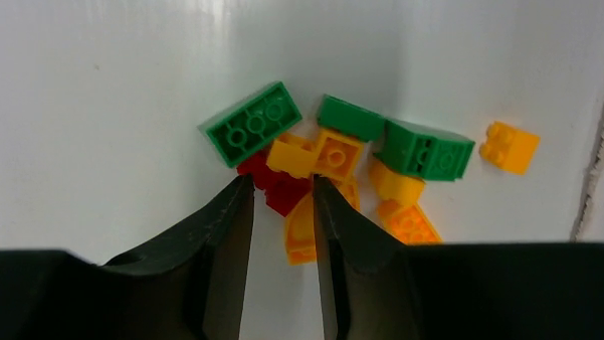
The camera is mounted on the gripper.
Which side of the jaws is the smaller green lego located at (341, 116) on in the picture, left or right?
right

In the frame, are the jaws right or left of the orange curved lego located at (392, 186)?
left

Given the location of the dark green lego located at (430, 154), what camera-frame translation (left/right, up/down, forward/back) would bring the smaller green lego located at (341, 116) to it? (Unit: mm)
right 31 mm, down 14 mm, back 3 mm

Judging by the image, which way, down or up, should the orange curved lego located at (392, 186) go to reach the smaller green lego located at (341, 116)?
up

